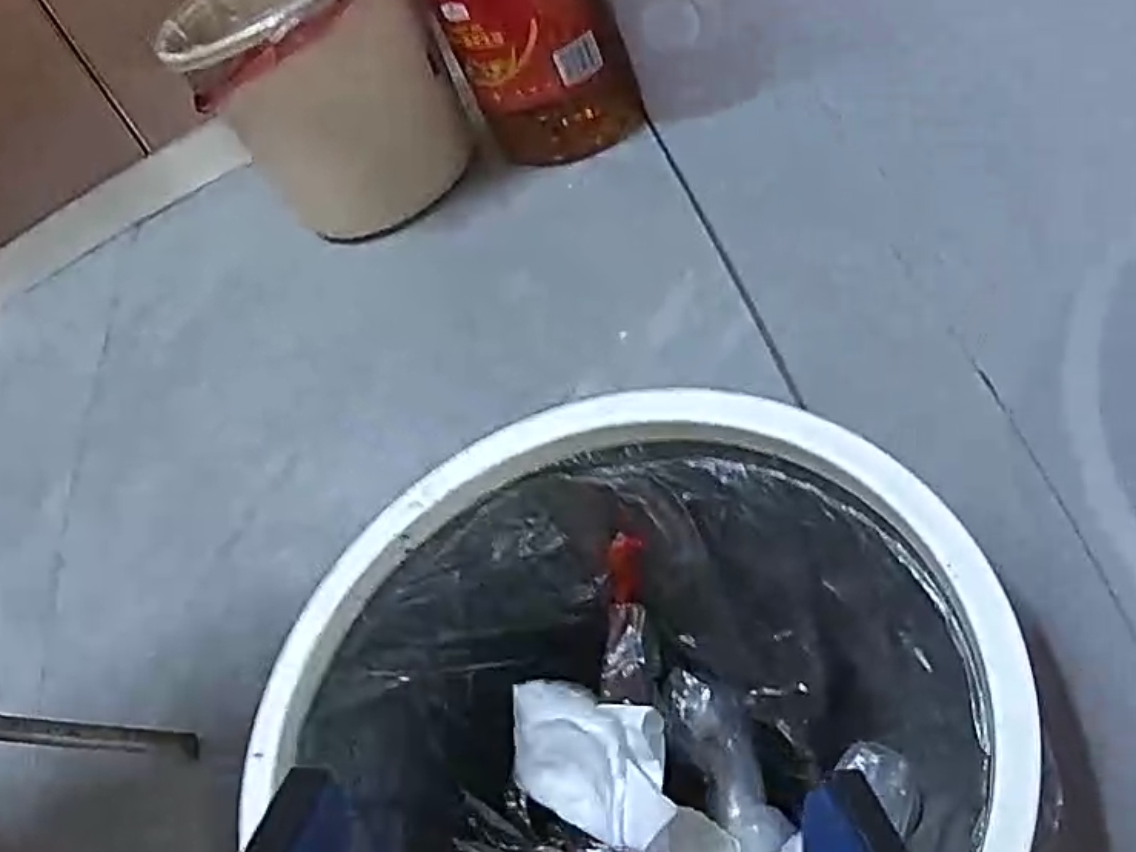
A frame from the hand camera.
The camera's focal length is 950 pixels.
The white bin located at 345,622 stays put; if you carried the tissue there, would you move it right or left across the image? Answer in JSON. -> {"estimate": "left"}
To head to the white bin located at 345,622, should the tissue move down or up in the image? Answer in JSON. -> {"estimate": "up"}
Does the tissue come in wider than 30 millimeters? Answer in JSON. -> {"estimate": true}
